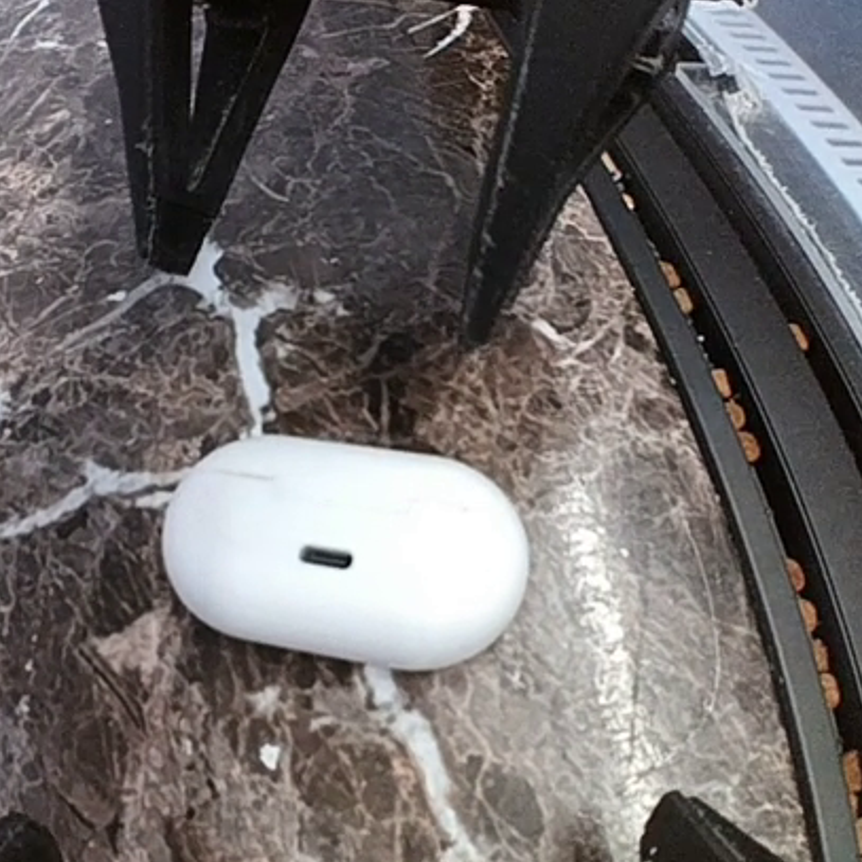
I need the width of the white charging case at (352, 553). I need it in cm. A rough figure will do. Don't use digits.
four centimetres

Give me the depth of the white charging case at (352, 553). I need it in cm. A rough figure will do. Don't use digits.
twelve centimetres

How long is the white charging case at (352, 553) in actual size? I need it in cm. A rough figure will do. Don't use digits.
six centimetres

